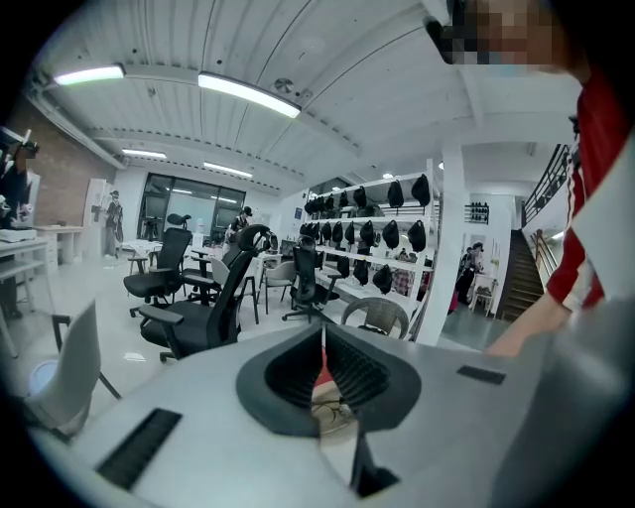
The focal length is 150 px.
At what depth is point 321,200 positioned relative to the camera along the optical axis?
221.9 centimetres

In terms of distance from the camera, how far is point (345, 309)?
128.6 cm

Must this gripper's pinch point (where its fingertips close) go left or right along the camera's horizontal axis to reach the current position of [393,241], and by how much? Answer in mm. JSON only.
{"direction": "right", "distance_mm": 659}

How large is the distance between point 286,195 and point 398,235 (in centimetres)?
424.4

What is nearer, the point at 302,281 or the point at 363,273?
the point at 363,273

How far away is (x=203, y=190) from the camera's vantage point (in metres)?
3.59

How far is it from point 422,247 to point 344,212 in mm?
1258

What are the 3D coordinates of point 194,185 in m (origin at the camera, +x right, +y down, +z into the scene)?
(-3.669, -1.980, 3.415)

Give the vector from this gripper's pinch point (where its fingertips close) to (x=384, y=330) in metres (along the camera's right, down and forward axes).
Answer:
(0.545, 0.624, 1.035)

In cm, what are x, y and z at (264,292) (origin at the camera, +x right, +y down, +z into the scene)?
(-107.4, 76.9, 273.5)

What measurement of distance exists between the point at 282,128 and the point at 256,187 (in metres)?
2.63

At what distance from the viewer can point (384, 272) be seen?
1283 mm

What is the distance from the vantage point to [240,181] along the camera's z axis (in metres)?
4.02

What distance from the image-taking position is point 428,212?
3.520 ft

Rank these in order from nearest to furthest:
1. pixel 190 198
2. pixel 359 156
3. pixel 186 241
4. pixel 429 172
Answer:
pixel 429 172
pixel 186 241
pixel 359 156
pixel 190 198

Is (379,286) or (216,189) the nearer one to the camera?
(379,286)

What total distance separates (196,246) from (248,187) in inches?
95.09

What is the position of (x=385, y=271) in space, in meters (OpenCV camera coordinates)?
(0.590, 0.172, 1.285)

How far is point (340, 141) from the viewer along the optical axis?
2.05 meters

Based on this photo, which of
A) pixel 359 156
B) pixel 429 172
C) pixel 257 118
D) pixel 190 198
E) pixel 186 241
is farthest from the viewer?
pixel 190 198

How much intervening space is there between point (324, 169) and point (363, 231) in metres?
2.46

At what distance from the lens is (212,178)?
3647 mm

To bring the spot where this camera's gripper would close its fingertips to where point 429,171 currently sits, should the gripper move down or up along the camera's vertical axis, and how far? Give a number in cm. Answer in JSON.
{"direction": "up", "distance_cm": 77.1}

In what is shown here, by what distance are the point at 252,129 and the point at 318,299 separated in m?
2.97

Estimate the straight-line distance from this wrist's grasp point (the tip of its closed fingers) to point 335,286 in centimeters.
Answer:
176.4

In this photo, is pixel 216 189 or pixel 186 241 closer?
pixel 186 241

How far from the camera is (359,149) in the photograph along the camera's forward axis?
7.648ft
